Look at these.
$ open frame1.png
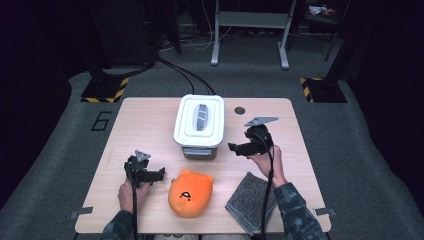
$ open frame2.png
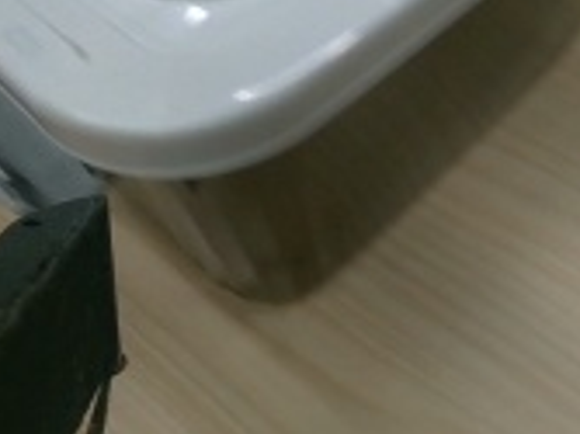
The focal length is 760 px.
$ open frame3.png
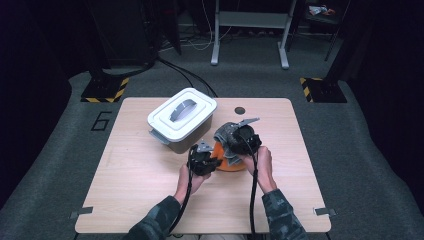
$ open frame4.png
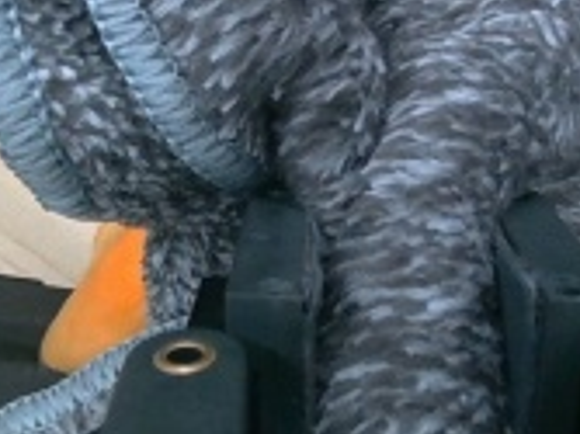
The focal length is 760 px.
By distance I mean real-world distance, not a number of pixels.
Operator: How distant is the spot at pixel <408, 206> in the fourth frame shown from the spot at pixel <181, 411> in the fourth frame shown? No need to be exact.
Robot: From the spot at pixel <181, 411> in the fourth frame shown to the spot at pixel <408, 206> in the fourth frame shown it is 4 cm.
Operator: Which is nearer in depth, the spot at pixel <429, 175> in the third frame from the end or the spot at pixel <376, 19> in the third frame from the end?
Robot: Looking at the spot at pixel <429, 175> in the third frame from the end and the spot at pixel <376, 19> in the third frame from the end, the camera sits closer to the spot at pixel <376, 19> in the third frame from the end.
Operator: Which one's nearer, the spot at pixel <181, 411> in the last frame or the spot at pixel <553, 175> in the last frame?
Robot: Measured from the camera, the closer of the spot at pixel <181, 411> in the last frame and the spot at pixel <553, 175> in the last frame is the spot at pixel <181, 411> in the last frame.
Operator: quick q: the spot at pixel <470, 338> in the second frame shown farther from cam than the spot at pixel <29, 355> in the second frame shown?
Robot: yes
